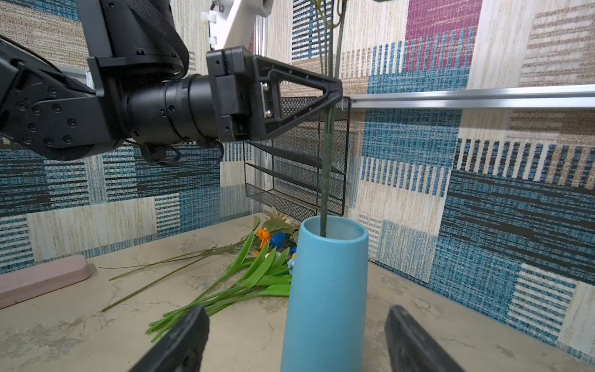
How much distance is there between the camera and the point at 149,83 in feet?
0.74

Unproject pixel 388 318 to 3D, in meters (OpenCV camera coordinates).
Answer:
(0.036, 0.049, 0.093)

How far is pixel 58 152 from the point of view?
20.1 centimetres

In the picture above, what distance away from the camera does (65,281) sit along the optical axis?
46.1 centimetres

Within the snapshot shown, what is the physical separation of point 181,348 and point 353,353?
22.8 cm

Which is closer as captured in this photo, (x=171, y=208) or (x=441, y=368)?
(x=441, y=368)

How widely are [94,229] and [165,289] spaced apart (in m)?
0.32

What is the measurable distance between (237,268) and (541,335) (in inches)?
23.54

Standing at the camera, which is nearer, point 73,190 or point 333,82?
point 333,82

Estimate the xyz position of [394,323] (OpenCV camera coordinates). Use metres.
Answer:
(0.036, 0.048, 0.088)

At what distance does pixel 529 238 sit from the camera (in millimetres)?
433

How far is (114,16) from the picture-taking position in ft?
0.65

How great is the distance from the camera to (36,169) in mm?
526

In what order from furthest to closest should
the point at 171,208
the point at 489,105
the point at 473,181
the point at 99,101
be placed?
the point at 171,208 → the point at 473,181 → the point at 489,105 → the point at 99,101

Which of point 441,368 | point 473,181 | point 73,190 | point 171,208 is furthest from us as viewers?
point 171,208

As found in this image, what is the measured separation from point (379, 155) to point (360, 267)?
0.44m

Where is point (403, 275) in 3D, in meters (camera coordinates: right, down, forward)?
(0.268, 0.211, 0.598)

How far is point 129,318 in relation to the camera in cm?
39.9

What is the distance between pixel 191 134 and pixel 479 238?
22.07 inches

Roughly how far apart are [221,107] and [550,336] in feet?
2.13

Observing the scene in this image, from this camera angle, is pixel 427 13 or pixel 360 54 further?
pixel 360 54

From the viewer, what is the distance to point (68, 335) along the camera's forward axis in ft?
1.19

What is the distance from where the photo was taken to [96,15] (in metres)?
0.20
